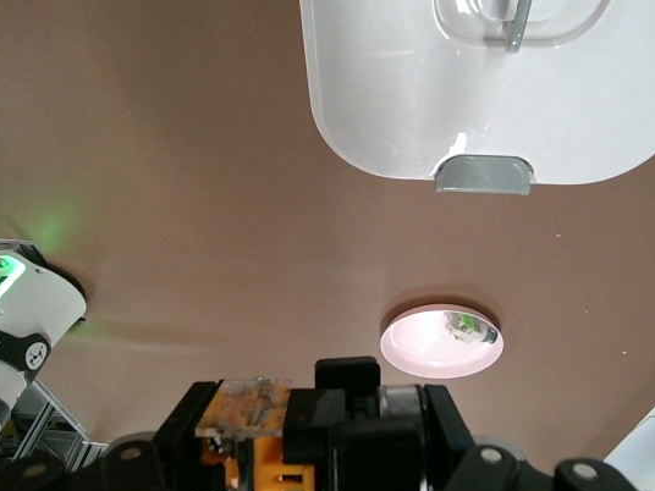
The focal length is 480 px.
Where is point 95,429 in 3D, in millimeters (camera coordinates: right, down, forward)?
(-548, 436, 1146)

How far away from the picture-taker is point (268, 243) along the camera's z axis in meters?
0.62

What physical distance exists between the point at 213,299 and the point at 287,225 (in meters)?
0.21

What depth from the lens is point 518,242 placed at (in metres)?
0.56

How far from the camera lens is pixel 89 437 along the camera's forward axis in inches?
46.77

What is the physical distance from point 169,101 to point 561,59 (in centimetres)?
37.3

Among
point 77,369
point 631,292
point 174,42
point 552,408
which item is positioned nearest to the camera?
point 174,42

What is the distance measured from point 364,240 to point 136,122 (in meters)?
0.29

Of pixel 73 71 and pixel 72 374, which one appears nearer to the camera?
pixel 73 71

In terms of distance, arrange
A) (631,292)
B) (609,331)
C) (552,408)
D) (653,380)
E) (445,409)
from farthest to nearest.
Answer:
(552,408)
(653,380)
(609,331)
(631,292)
(445,409)

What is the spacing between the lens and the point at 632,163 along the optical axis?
0.30 meters

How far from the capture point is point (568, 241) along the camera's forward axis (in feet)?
1.81

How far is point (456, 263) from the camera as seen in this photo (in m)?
0.60

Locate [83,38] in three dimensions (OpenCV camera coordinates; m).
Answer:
(-0.228, -0.194, 0.448)

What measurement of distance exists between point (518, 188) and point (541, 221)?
0.818 ft

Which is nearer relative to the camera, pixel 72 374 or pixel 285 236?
pixel 285 236

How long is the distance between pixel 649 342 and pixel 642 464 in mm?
472

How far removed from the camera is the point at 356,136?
1.021ft

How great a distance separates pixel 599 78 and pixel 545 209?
0.28 meters

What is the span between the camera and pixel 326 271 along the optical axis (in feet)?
2.11

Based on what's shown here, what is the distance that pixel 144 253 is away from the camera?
2.172 ft

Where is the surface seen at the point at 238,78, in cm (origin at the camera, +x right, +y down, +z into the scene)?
(-8.5, -16.1, 45.7)

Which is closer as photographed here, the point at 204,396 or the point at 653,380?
the point at 204,396
